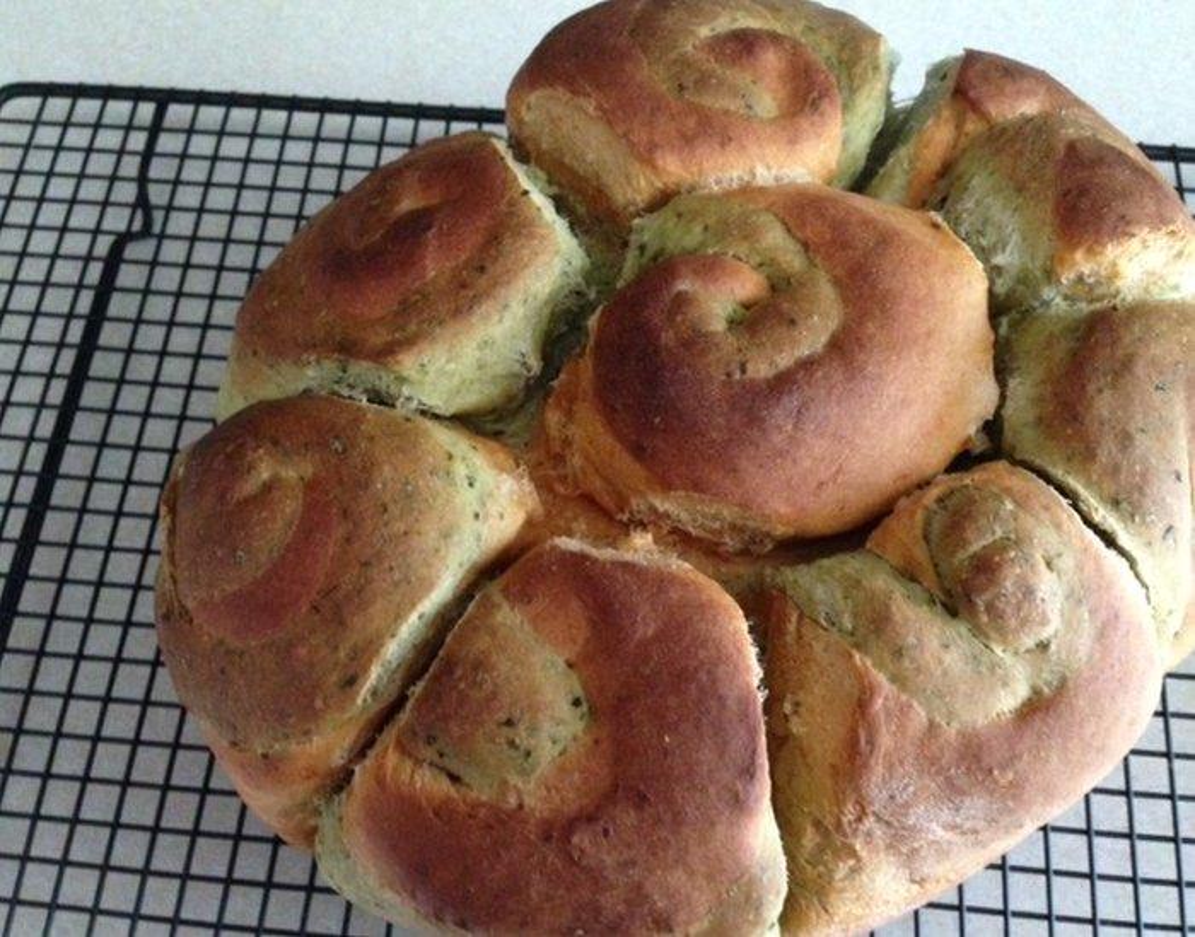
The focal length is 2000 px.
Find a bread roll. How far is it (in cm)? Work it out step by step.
Location: (946, 692)
Edge pixels: (786, 931), (1072, 514)
Span in pixels = sqrt((1072 - 786)^2 + (931 - 514)^2) = 506 px
Real span ≈ 9.7 cm
Depth = focal length * real span / span in pixels = 2000 * 9.7 / 506 = 38.3 cm
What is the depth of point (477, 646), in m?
0.386
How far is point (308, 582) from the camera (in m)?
0.395
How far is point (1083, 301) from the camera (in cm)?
41.4
